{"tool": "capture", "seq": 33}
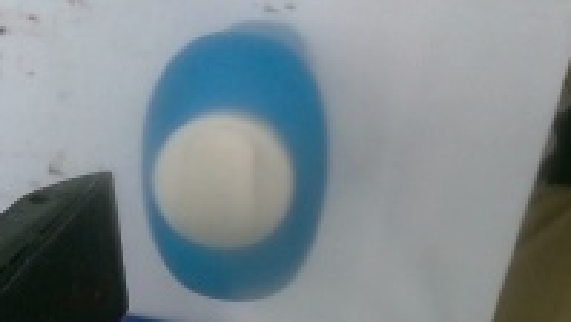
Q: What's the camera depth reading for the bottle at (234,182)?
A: About 13.9 cm.
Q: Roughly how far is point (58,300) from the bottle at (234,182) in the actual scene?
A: About 6.1 cm.
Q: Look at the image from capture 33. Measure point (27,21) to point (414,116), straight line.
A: About 20.6 cm.
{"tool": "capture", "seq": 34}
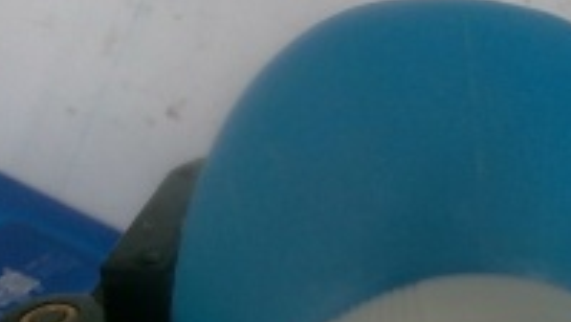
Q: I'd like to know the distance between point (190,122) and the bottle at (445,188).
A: About 29.0 cm.
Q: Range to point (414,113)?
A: About 7.3 cm.
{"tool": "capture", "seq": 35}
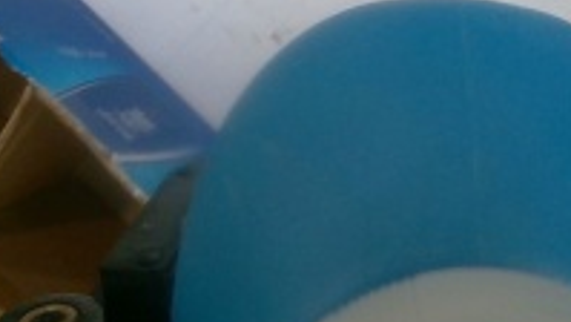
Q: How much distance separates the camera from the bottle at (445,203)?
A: About 7.6 cm.
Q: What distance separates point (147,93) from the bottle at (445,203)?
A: About 33.2 cm.
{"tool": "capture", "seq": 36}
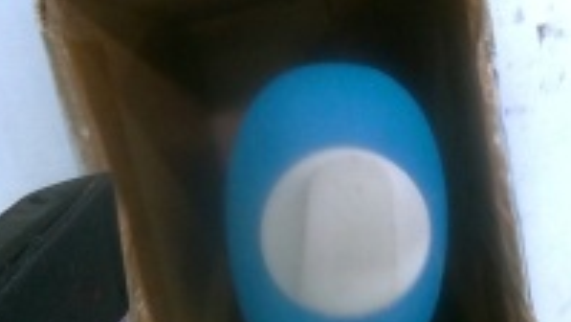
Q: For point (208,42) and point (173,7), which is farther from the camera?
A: Point (208,42).
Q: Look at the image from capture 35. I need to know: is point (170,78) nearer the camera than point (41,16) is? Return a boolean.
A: False
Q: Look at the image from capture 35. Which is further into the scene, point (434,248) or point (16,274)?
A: Point (16,274).
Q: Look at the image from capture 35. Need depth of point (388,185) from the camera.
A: About 7.8 cm.
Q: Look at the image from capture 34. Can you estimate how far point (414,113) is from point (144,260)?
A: About 3.9 cm.
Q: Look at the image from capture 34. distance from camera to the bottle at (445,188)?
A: About 6.9 cm.
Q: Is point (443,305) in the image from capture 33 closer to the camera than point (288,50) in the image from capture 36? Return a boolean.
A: False
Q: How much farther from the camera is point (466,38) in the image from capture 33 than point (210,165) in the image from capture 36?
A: 4.9 cm.
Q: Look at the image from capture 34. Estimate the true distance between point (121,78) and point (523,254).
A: About 31.2 cm.
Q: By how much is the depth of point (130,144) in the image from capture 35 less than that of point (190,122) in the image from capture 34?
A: 4.6 cm.
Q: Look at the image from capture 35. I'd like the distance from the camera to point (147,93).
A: About 38.8 cm.
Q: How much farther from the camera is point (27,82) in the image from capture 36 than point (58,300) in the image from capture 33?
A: 24.2 cm.
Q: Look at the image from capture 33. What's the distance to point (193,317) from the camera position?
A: About 35.9 cm.
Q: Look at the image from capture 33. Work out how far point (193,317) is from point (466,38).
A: About 21.6 cm.
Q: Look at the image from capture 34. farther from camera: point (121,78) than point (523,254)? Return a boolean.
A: True
